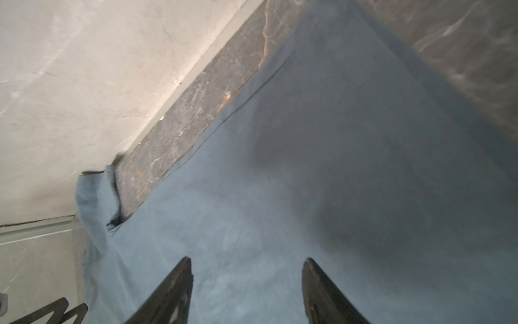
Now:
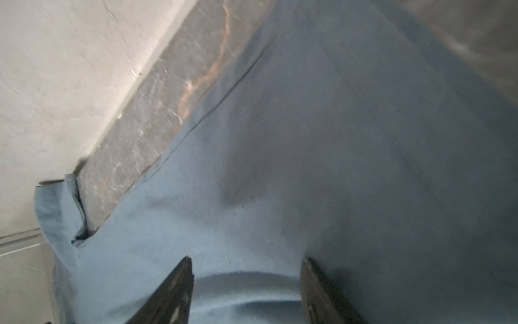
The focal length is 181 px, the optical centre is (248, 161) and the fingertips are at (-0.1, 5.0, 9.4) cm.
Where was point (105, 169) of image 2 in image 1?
[144, 163]
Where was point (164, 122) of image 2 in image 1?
[202, 125]
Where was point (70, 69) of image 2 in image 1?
[128, 77]
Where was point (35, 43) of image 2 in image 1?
[108, 58]
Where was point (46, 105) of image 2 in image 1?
[103, 106]
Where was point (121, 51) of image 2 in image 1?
[169, 64]
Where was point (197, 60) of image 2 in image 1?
[237, 74]
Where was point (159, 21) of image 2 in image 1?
[203, 41]
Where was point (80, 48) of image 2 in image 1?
[139, 61]
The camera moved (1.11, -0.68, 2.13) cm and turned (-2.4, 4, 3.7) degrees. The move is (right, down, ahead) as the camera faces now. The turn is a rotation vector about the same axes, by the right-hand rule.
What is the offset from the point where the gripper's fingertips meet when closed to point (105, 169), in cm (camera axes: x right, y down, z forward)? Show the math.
Same point in image 1: (144, 163)
Lens distortion: small
Without the rotation = (144, 163) rotated by (2.4, -4, -3.7) degrees = (127, 163)
Parallax in x = 127 - 105 = 22 px
Pixels from centre = 127 - 248 = -121 px
Depth = (focal length × move right - pixels from centre × move ahead) / parallax = (181 × 1.11 - (-121) × 2.13) / 22 = (200.91 - (-257.73)) / 22 = 458.64 / 22 = 20.8 cm
Right of the camera ≈ -16.3 cm
Down from the camera ≈ 0.8 cm
Offset = (right, down, depth) - fingertips = (-16.3, 0.8, 20.8) - (-0.1, 5.0, 9.4) = (-16.2, -4.2, 11.4) cm
Is that point where the fingertips would close? no
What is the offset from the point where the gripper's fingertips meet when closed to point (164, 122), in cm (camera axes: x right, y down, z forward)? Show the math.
Same point in image 1: (202, 125)
Lens distortion: small
Without the rotation = (202, 125) rotated by (2.4, -4, -3.7) degrees = (185, 120)
Parallax in x = 185 - 164 = 21 px
Pixels from centre = 185 - 248 = -63 px
Depth = (focal length × move right - pixels from centre × move ahead) / parallax = (181 × 1.11 - (-63) × 2.13) / 21 = (200.91 - (-134.19)) / 21 = 335.1 / 21 = 16.0 cm
Right of the camera ≈ -7.4 cm
Down from the camera ≈ -3.2 cm
Offset = (right, down, depth) - fingertips = (-7.4, -3.2, 16.0) - (-0.1, 5.0, 9.4) = (-7.3, -8.2, 6.6) cm
Is that point where the fingertips would close? no
